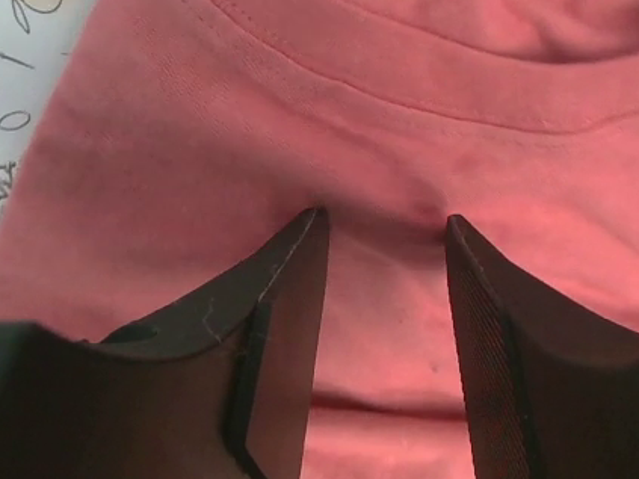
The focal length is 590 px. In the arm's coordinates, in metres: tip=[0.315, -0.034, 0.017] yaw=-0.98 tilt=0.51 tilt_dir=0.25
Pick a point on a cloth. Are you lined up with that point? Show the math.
Cloth: pixel (390, 37)
Going straight down, the gripper lands at: (378, 218)
Offset right in the picture ≈ 0.003 m
Offset up in the picture ≈ 0.047 m
Picture right, in the arm's axes = (cos(yaw), sin(yaw)) = (cos(-0.98), sin(-0.98)) = (0.557, -0.830)
Picture up, in the arm's axes = (-sin(yaw), cos(yaw)) = (0.830, 0.557)
Move = offset right * picture right + offset up * picture up = 0.003 * (0.557, -0.830) + 0.047 * (0.830, 0.557) = (0.041, 0.024) m
New position = tip + move = (0.315, -0.034) + (0.041, 0.024) = (0.356, -0.010) m
Length of the move = sqrt(0.041^2 + 0.024^2) = 0.048 m
Lined up (within 0.02 m)? 0.048 >= 0.02, so no
